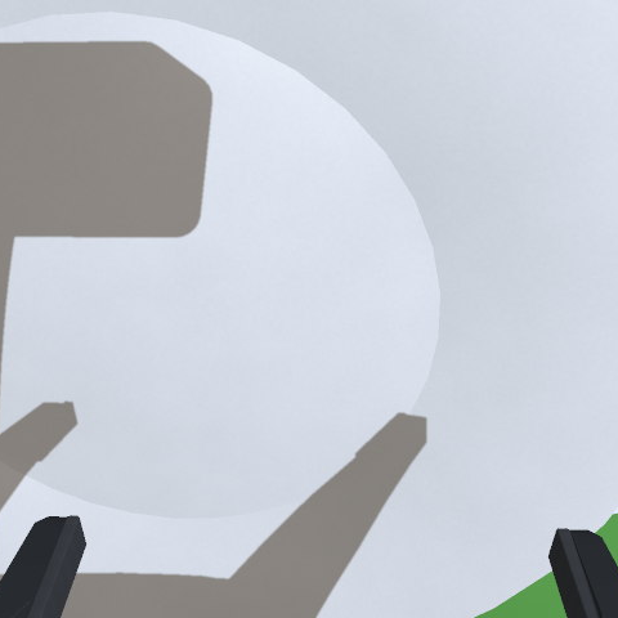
does the gripper need to shift left to line up with the plate @ 227,291
Yes.
Is the closest approach of the TCP's axis to the point at 292,89 within 3.4 centimetres?
No.
Would you need to slide right to line up with the point at 451,214?
Yes.
Tell me whether the jaws would still fall short of the plate @ 227,291 once pushed 8 centimetres along their axis.
No.
What's the camera's distance to the point at 451,214? In cm, please. Round it. Spell it out.
Thirteen centimetres.
What's the approach-axis offset to the point at 292,89 from the fingertips? In cm, please. Round it. Spell it out.
Five centimetres.
